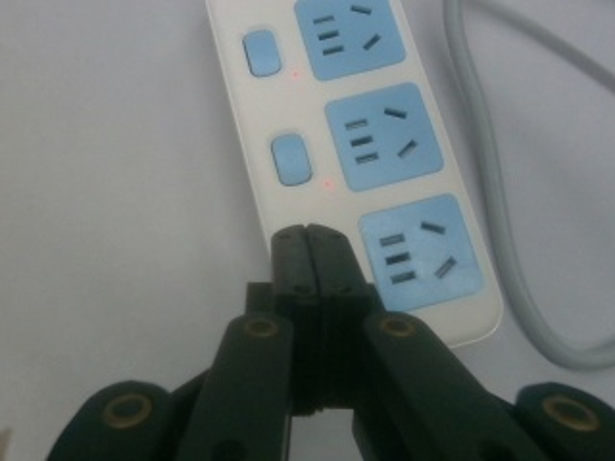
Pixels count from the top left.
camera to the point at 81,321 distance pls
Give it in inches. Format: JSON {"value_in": 6}
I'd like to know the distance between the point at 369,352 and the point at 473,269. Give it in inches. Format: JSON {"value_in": 3}
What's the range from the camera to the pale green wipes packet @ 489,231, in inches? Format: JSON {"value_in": null}
